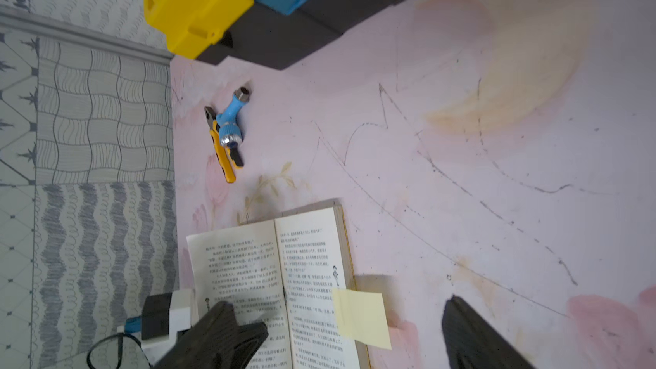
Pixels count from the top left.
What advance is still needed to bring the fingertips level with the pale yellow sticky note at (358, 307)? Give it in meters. 0.134 meters
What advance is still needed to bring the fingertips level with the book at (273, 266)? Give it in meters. 0.220 meters
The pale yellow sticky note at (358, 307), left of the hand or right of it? right
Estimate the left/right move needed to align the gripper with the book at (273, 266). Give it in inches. 3.7 inches left
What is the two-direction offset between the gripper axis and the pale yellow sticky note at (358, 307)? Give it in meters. 0.024 meters right, then 0.177 meters down
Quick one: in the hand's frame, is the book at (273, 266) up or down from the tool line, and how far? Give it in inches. 8.3 inches down
